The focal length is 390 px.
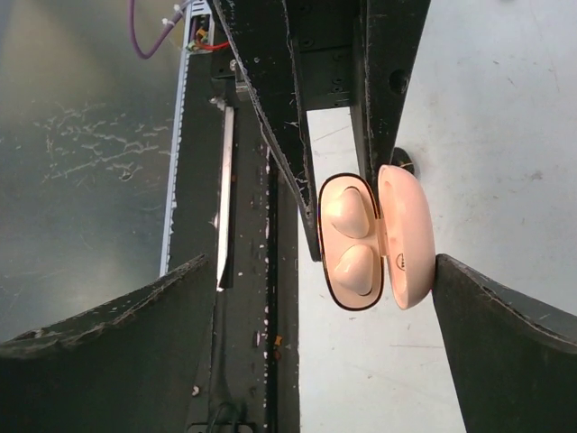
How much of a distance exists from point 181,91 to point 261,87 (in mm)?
434

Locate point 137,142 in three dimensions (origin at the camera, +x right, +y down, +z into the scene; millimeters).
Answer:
(-196, -96, 525)

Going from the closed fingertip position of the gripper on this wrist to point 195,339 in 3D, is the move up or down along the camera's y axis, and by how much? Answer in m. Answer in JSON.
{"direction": "down", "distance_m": 0.022}

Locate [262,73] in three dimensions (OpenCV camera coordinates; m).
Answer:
(-0.009, -0.049, 0.135)

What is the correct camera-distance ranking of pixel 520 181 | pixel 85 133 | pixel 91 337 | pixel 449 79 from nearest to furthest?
pixel 91 337, pixel 520 181, pixel 449 79, pixel 85 133

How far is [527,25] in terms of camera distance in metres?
0.45

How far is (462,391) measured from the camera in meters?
0.11

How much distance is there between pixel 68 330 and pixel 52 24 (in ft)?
2.33

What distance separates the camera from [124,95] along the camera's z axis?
21.85 inches

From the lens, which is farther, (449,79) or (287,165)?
(449,79)

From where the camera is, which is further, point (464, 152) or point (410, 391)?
point (464, 152)

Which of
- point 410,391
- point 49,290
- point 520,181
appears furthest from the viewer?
point 49,290

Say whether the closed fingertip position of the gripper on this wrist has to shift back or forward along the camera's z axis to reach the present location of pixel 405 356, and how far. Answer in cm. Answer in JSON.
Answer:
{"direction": "forward", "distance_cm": 22.9}

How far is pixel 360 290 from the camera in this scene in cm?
14.3

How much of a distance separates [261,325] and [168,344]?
321mm

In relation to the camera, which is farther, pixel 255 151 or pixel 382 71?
pixel 255 151

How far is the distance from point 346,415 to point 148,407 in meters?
0.33

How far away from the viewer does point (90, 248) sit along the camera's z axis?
1.616 ft

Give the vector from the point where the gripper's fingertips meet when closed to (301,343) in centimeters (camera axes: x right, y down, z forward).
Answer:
(0.1, 11.4, 25.7)

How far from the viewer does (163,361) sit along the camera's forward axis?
10.6cm

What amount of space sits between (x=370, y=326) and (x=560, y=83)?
14.06 inches

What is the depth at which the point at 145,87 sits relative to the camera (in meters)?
0.55

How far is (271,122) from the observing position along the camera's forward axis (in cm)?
14.7

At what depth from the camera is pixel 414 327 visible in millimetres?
384

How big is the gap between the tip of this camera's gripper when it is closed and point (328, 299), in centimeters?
27.4

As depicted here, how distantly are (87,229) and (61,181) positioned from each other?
8.4 cm

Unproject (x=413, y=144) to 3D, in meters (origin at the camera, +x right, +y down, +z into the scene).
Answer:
(0.146, -0.084, 0.441)
